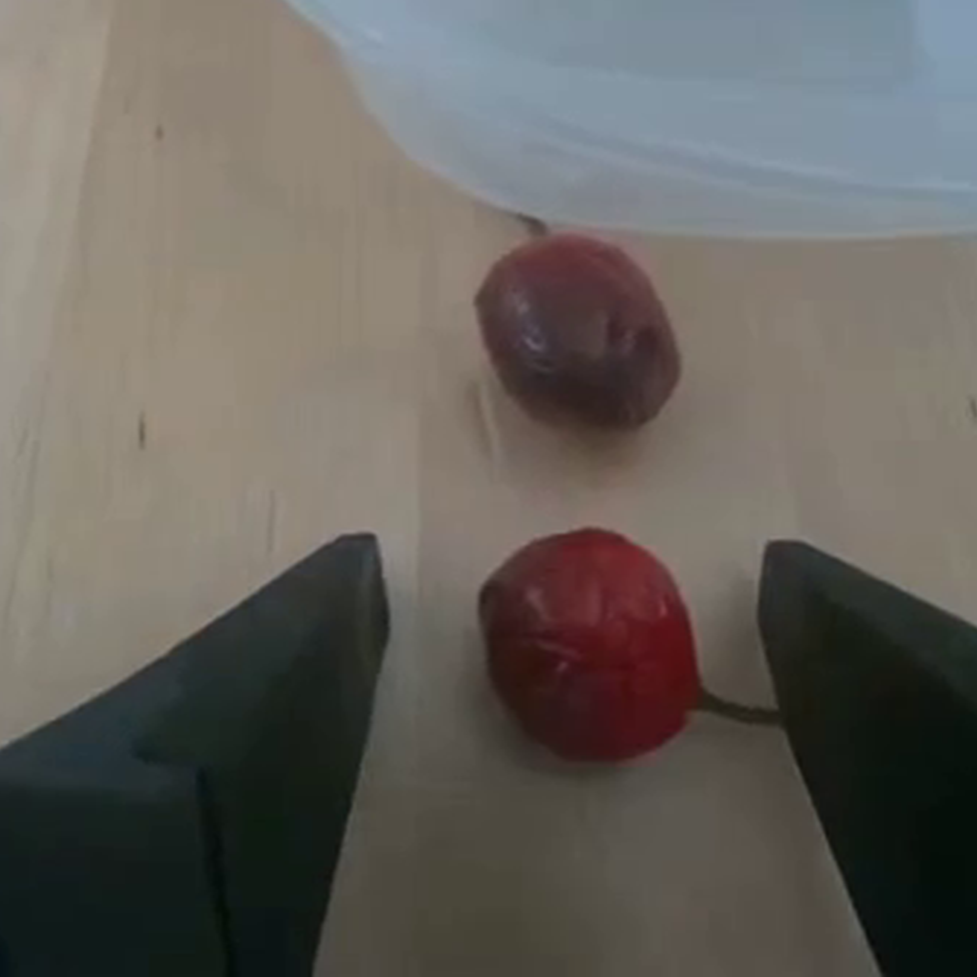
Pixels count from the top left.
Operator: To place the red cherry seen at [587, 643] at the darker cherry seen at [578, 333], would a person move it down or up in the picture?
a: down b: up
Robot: b: up
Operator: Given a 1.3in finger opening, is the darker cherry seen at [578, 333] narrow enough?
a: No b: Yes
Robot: b: Yes
